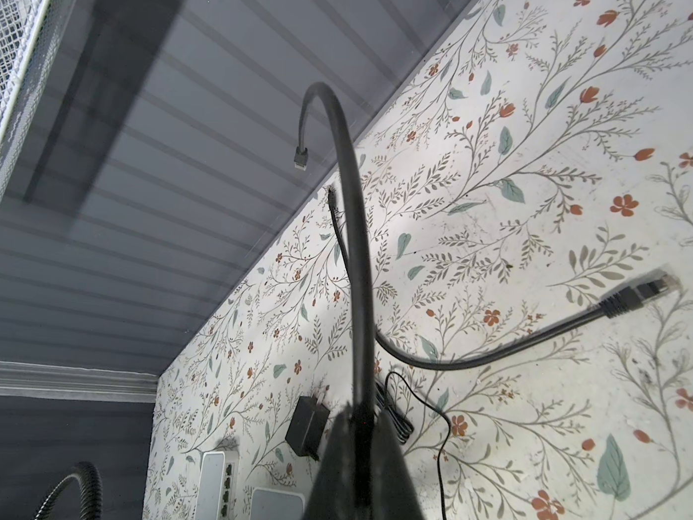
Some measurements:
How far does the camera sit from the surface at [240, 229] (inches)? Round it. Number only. 25
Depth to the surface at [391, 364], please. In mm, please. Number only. 357
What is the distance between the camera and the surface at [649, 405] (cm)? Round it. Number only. 20
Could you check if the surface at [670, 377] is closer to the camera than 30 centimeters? yes
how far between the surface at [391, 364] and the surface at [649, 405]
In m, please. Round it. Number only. 0.21
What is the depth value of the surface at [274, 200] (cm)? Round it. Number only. 61
